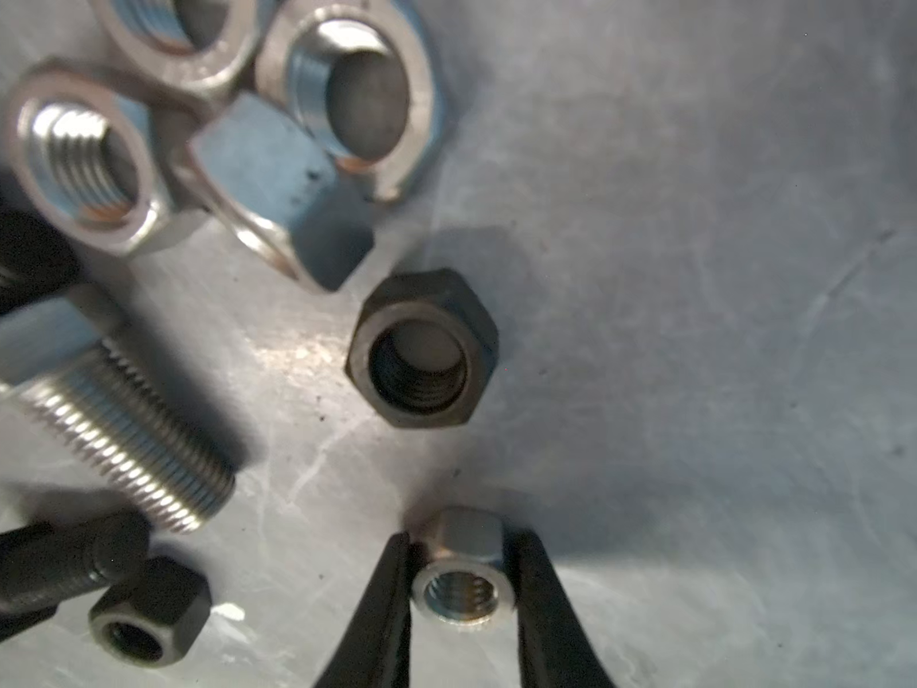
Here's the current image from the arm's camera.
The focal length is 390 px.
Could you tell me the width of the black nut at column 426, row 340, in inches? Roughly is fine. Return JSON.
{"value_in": 1}
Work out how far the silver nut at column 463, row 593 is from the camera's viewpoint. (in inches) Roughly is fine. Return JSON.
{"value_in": 4}
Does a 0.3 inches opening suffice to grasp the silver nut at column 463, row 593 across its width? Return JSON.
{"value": false}
